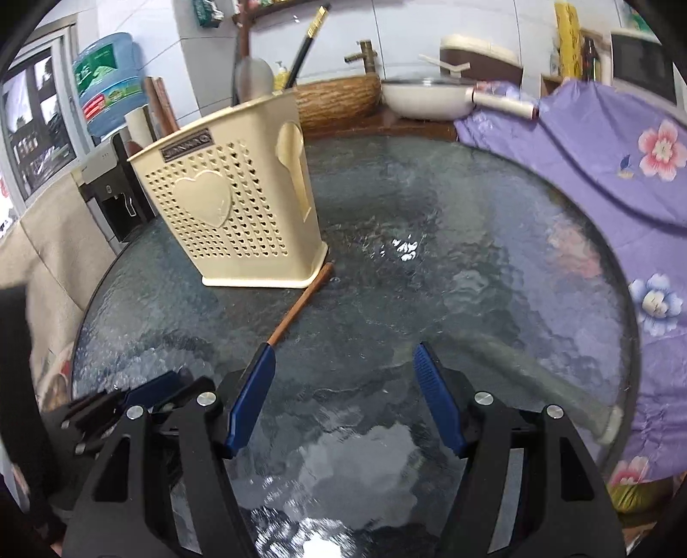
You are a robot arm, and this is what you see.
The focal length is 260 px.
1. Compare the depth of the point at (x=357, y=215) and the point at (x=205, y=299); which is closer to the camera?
the point at (x=205, y=299)
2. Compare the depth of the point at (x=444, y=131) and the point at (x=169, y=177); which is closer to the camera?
the point at (x=169, y=177)
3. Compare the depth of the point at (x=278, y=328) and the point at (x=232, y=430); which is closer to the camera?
the point at (x=232, y=430)
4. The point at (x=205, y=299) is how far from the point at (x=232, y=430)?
21.1cm
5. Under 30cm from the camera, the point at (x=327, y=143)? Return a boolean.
false
